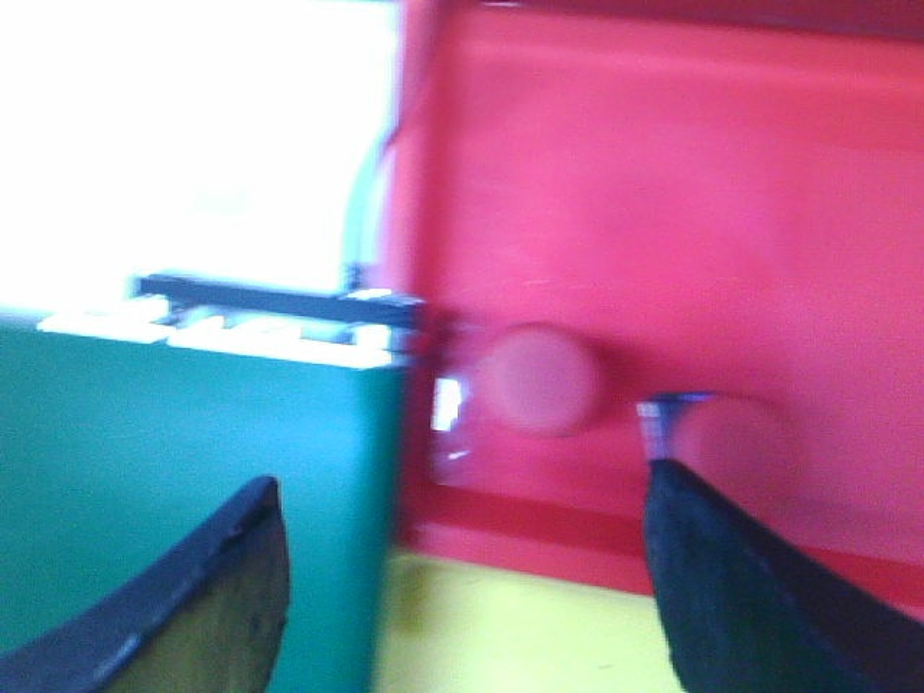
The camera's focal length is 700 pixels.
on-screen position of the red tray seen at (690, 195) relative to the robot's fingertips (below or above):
above
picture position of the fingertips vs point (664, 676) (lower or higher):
higher
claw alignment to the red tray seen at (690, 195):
96 millimetres to the right / 20 millimetres up
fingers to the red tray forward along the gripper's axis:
198 millimetres
